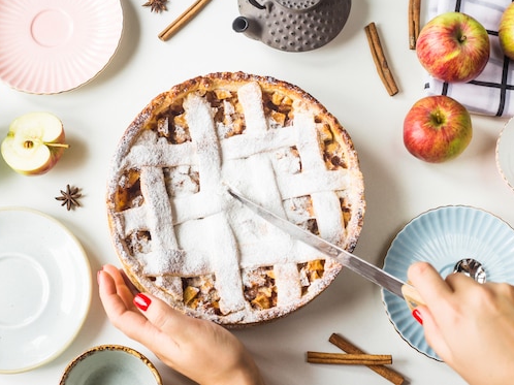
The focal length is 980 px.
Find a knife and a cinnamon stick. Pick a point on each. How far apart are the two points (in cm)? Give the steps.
Knife: pixel (336, 253), depth ≈ 92.4 cm
Cinnamon stick: pixel (348, 358), depth ≈ 99.0 cm
Gap across the image ≈ 11.3 cm
Depth gap = 99.0 - 92.4 = 6.6 cm
Total distance = √(gap across the image² + depth gap²) = √(11.3² + 6.6²) = 13.1 cm
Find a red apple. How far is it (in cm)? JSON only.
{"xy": [453, 47], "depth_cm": 98.4}
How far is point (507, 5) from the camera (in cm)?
104.8
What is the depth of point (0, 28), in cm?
101.6
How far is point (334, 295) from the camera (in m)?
1.005
